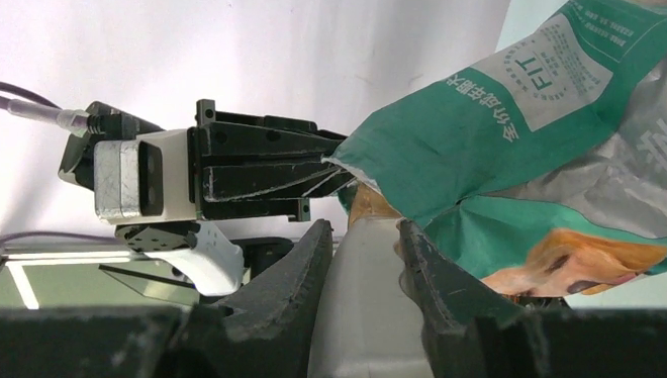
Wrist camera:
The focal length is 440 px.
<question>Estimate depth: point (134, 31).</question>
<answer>700 millimeters</answer>
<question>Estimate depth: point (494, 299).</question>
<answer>77 millimeters</answer>
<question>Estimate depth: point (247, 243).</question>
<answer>648 millimeters</answer>
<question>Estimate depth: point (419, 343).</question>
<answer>80 millimeters</answer>
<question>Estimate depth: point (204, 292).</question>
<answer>606 millimeters</answer>
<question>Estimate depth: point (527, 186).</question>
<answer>199 millimeters</answer>
